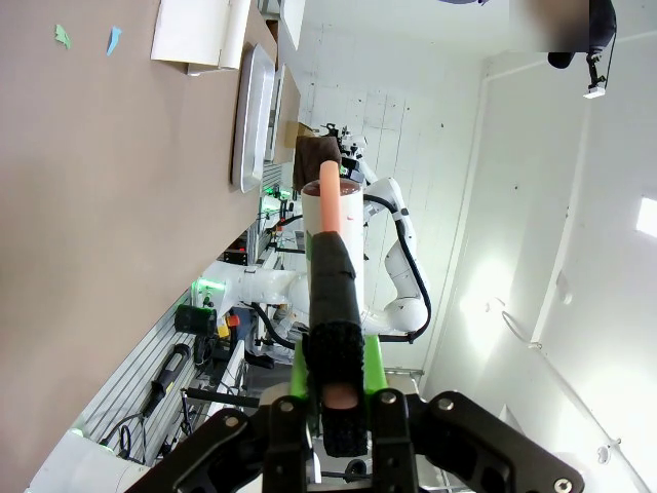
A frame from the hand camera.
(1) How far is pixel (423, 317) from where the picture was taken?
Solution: 1.167m.
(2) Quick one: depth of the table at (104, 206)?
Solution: 0.319m.
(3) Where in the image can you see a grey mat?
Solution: Grey mat not visible.
